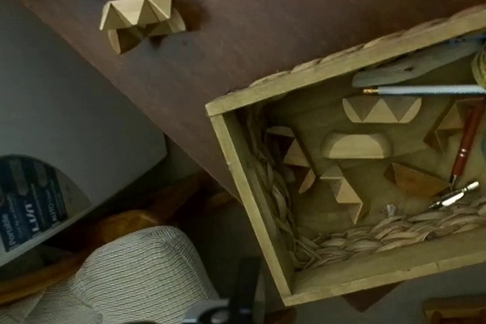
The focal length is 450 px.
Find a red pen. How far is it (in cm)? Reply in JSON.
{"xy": [475, 115], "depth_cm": 43.6}
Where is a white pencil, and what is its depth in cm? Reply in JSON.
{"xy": [456, 89], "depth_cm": 42.2}
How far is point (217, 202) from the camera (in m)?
1.13
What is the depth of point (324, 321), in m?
1.23
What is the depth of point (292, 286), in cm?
44.0
